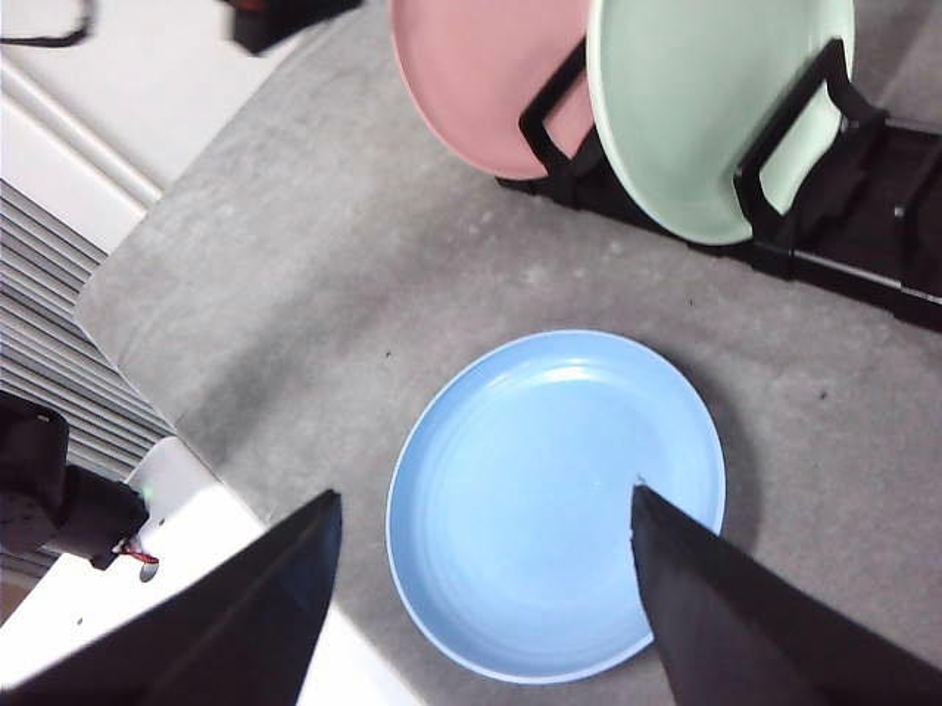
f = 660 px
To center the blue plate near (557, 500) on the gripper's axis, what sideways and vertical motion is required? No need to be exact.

The alignment correction needed for the blue plate near (557, 500) in the tool frame is 4 cm to the right and 15 cm down.

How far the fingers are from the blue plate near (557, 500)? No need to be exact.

Close to 27 cm.

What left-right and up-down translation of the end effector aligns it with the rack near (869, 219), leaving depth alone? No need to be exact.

Approximately 22 cm to the right and 0 cm up.

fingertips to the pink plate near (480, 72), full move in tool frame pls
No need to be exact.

To get to the pink plate near (480, 72): 0 cm to the left, 9 cm up and 42 cm forward.

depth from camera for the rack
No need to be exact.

The camera is 38 cm from the rack.

